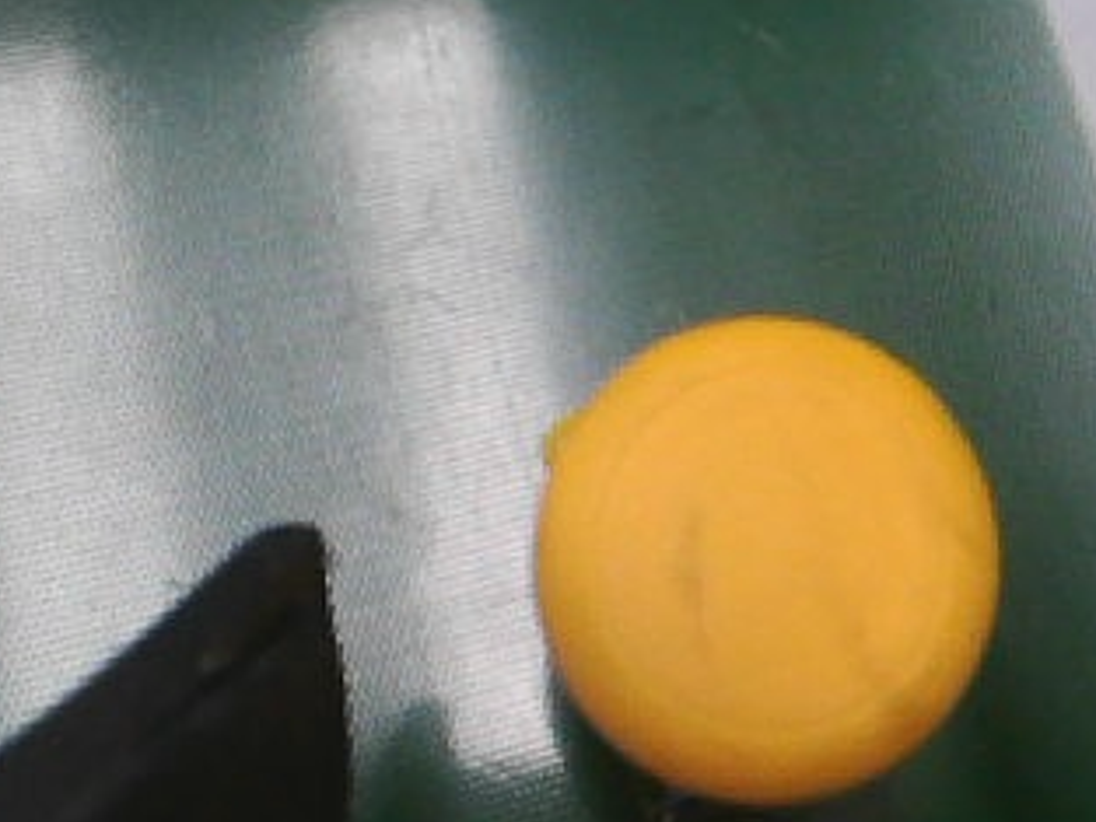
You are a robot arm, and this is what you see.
To slide the yellow button at (765, 561) toward the centre of the photo, which side of it should you push on, left or right? -> right
If this photo were mirrored left to right, would the yellow button at (765, 561) end up on the left half? -> yes
